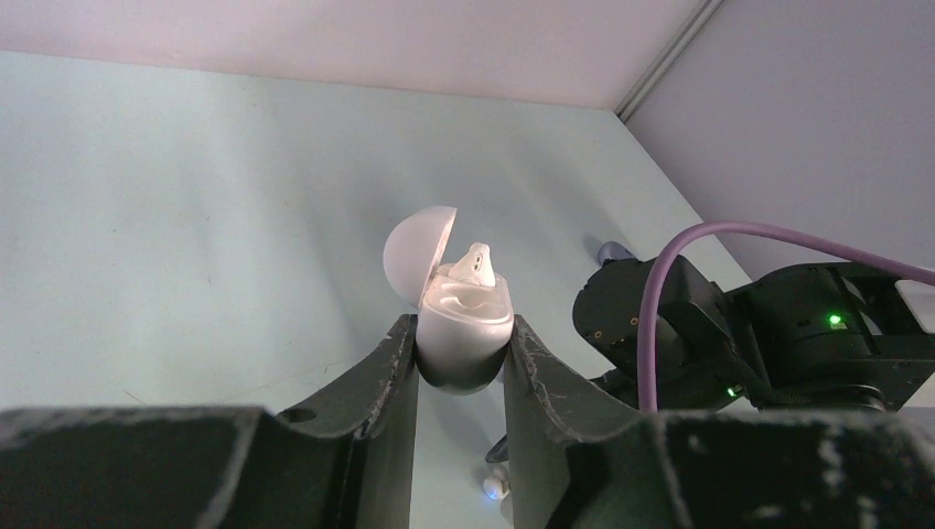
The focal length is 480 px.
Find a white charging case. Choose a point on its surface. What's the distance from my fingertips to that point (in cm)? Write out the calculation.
Where the fingertips would meet: at (465, 325), depth ≈ 14.9 cm
White charging case: at (462, 303), depth ≈ 11.8 cm
Forward = object depth - fingertip depth = 11.8 - 14.9 = -3.1 cm
Right of the fingertips ≈ 0.0 cm
Down from the fingertips ≈ -0.9 cm
Total distance = sqrt(forward^2 + right^2 + down^2) = sqrt((-3.1)^2 + 0.0^2 + (-0.9)^2) = 3.2 cm
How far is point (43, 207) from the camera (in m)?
0.382
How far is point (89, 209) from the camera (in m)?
0.396
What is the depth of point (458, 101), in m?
0.752
